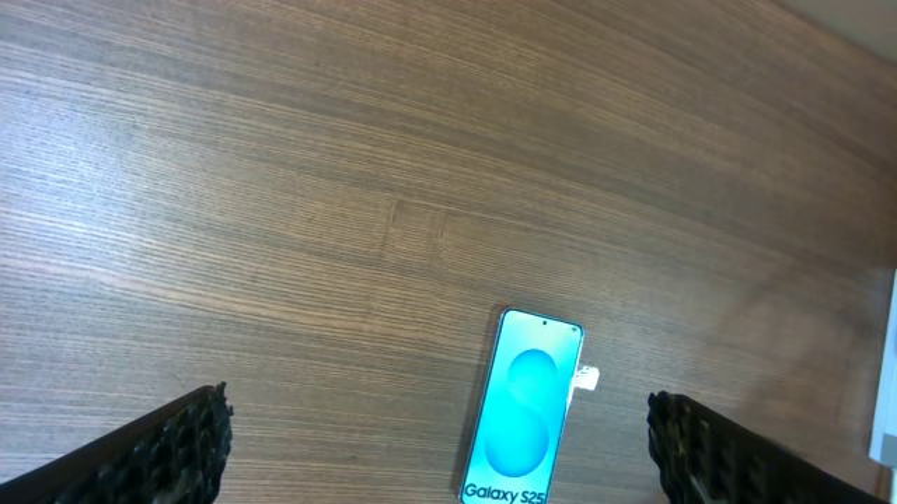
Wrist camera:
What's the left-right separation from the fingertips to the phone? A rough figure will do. 0.06m to the right
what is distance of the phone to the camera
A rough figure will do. 0.34m
